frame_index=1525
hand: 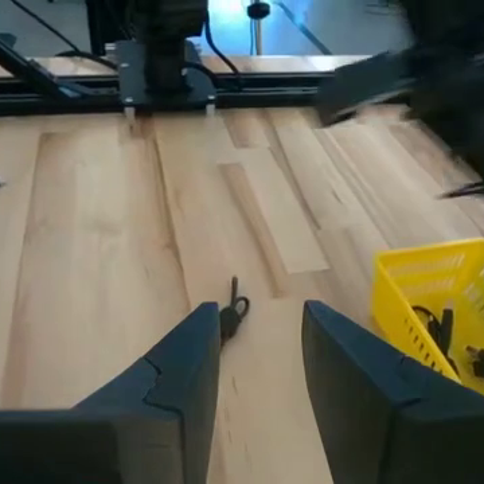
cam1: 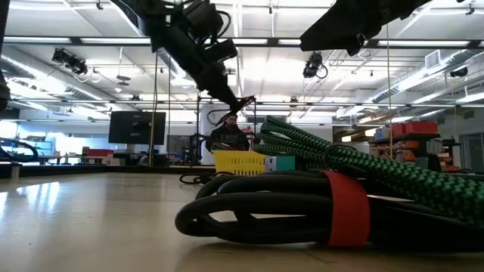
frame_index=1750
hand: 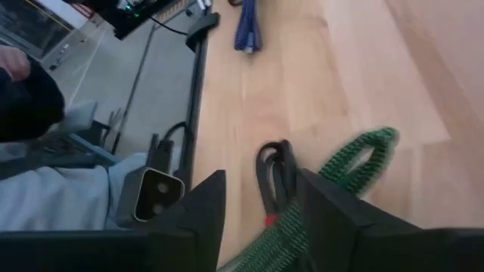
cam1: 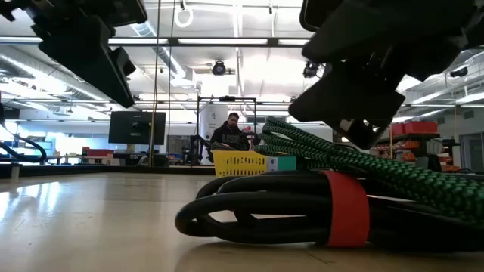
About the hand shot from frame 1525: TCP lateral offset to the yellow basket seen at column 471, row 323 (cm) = right 19.9
